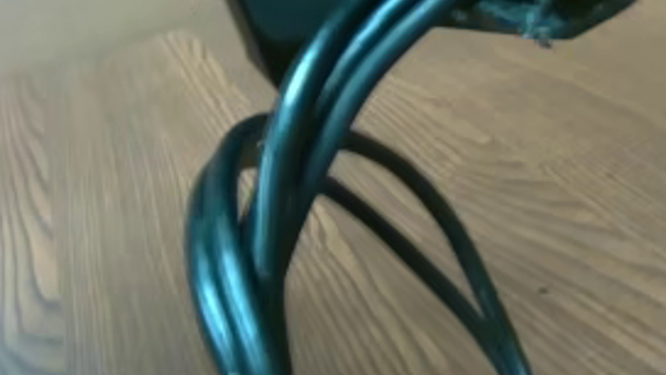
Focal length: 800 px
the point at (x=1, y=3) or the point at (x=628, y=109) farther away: The point at (x=1, y=3).
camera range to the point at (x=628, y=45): 24 inches.
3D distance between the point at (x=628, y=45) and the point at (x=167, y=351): 16 inches.
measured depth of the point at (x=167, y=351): 16 inches.
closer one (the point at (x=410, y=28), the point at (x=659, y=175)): The point at (x=410, y=28).
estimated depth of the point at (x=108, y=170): 24 inches.
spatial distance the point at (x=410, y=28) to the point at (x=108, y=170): 21 inches.
